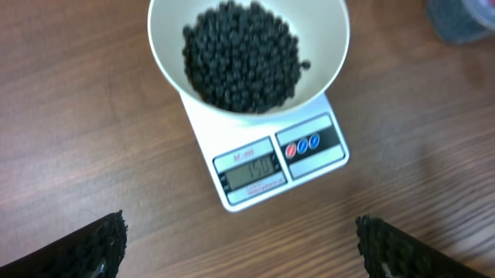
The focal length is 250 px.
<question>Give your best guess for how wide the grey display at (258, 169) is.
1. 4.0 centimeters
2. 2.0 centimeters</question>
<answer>2.</answer>
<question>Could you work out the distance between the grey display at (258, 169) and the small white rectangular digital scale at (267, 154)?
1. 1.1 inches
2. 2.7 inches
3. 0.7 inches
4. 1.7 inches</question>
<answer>3.</answer>
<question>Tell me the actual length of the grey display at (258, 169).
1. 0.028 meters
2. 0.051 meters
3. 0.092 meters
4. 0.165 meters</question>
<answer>2.</answer>
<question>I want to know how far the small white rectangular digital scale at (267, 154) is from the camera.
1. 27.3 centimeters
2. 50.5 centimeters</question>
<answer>1.</answer>
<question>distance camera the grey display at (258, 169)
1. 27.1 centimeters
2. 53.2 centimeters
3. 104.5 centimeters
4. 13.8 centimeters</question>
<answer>1.</answer>
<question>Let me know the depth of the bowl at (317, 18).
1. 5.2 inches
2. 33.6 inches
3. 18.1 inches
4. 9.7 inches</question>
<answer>4.</answer>
